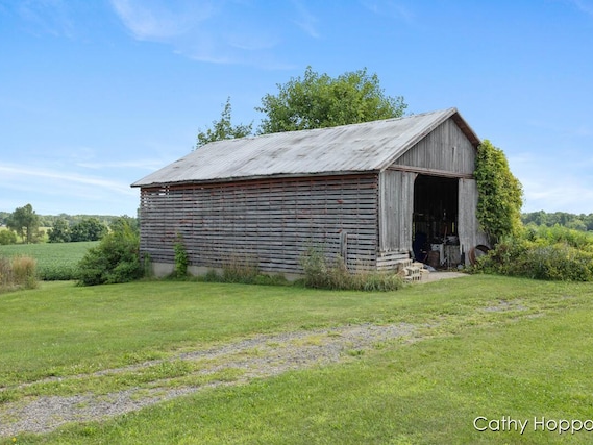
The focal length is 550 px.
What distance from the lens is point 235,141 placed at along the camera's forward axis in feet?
85.2

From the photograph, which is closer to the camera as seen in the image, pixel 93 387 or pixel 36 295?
pixel 93 387

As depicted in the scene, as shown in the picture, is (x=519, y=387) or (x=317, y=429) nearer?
(x=317, y=429)

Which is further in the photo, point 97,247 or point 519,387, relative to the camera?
point 97,247

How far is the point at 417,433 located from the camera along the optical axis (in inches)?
183

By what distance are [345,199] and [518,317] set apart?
7.08 meters

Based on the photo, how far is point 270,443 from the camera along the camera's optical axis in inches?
178

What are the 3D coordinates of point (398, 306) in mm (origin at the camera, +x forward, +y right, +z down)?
(11317, 2097, 1732)

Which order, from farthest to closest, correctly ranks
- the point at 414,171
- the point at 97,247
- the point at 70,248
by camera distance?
the point at 70,248
the point at 97,247
the point at 414,171

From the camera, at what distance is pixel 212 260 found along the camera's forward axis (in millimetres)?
20273

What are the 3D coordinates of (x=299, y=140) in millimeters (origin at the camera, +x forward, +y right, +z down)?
(21613, 125, -3213)

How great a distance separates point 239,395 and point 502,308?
710 centimetres

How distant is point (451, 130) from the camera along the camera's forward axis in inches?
744

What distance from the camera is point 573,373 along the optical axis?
6323 mm

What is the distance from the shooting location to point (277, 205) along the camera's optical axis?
18.0 metres

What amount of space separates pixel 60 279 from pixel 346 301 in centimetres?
2001

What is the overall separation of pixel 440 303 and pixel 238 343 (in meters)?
5.08

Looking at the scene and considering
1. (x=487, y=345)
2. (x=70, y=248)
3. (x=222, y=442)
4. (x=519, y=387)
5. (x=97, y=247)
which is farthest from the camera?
(x=70, y=248)

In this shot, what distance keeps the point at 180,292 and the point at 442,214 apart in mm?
11994

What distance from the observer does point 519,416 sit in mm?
5024

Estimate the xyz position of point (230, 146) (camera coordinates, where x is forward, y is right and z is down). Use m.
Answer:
(25.02, -2.95, -3.43)

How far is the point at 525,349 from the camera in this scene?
24.5 ft

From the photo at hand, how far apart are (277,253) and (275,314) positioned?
281 inches
